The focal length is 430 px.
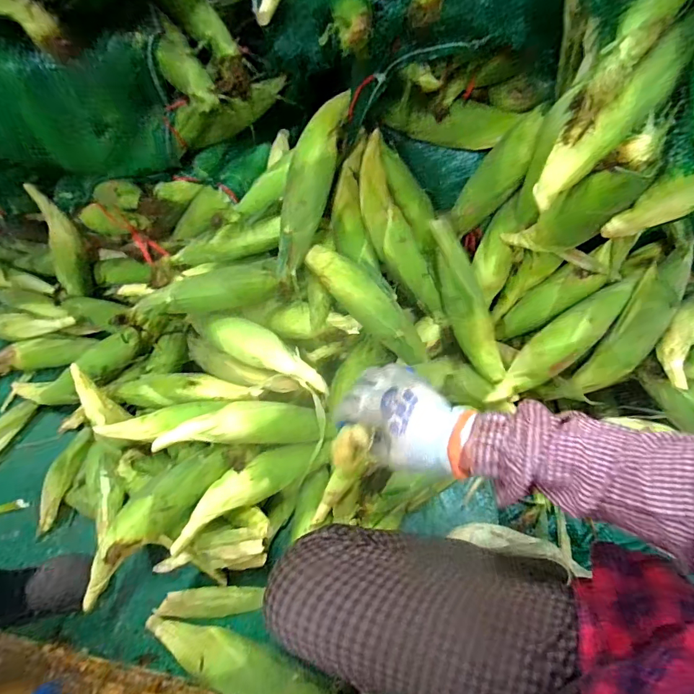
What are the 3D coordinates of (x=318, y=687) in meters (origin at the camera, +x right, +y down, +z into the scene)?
(-0.037, 0.527, 0.697)

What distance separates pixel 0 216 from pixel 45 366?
0.401 meters

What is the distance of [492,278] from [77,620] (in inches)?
39.04

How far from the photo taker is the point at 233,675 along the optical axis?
70.1 centimetres

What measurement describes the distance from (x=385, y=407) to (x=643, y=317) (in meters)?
0.549

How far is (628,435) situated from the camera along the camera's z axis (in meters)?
0.351

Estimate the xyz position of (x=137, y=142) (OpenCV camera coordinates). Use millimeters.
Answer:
(-359, -359, 766)

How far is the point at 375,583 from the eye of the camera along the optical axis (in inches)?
18.13

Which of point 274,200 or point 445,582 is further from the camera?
point 274,200

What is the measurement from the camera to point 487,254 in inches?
29.18

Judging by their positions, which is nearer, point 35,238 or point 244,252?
point 244,252

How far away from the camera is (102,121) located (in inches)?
28.63

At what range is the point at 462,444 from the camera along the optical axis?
390mm

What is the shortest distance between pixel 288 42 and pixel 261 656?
0.961 meters

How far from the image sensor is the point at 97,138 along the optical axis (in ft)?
2.467

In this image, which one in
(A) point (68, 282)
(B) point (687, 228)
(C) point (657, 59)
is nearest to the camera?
(C) point (657, 59)

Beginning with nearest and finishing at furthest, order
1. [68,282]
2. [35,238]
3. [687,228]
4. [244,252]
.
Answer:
[687,228] < [244,252] < [68,282] < [35,238]

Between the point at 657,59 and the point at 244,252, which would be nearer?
the point at 657,59

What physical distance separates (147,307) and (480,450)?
0.619 meters

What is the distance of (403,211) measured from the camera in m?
0.781

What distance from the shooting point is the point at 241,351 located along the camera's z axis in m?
0.771

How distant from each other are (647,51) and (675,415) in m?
0.573

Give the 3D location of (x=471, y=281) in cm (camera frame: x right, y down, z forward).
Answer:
(22.5, -11.9, 73.4)
